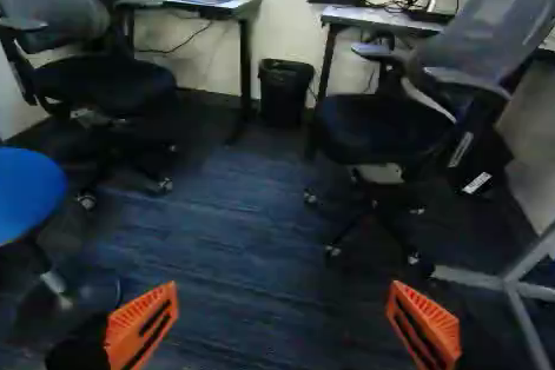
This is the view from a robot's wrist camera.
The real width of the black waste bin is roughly 0.31 m.
